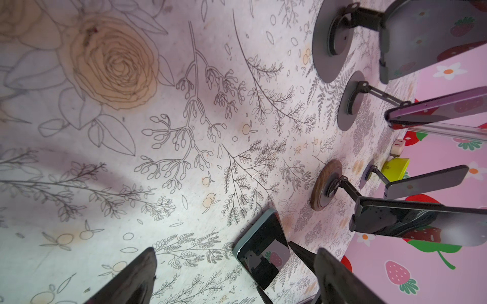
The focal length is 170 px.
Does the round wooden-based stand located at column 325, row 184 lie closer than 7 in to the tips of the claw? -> no
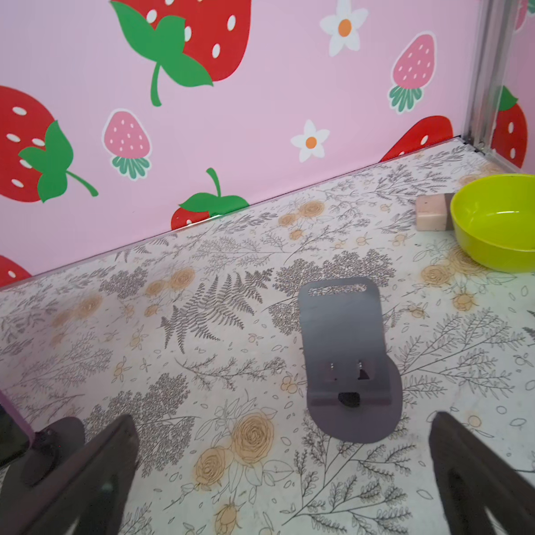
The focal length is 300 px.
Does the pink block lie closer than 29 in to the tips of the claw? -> yes
